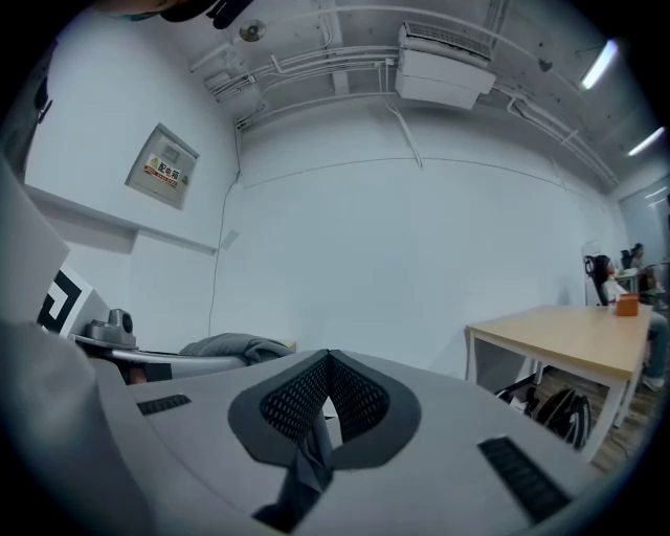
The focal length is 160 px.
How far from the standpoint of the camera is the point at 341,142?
1.13m

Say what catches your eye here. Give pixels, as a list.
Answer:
- clothing [305,470]

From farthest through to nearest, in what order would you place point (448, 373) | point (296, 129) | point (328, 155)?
point (296, 129) → point (328, 155) → point (448, 373)

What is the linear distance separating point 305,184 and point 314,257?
587 mm

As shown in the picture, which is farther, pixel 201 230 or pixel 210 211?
pixel 210 211

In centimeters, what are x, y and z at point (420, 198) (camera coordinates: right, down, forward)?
(59.8, -50.6, 97.6)

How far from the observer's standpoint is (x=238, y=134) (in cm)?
118.5

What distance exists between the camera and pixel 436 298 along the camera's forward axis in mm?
888

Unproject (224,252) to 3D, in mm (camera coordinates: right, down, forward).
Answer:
(-922, -147, 1163)

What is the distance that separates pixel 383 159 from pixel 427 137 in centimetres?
52.3

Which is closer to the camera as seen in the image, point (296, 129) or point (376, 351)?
point (376, 351)

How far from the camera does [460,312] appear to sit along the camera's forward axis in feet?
2.79

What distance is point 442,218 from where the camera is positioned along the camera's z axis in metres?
0.94

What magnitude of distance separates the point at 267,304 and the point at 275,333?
215 millimetres

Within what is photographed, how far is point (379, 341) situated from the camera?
91.5 centimetres

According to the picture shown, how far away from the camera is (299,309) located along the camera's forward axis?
1.02 meters

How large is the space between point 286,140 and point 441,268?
1.70 m

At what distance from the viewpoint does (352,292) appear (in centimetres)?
97.8
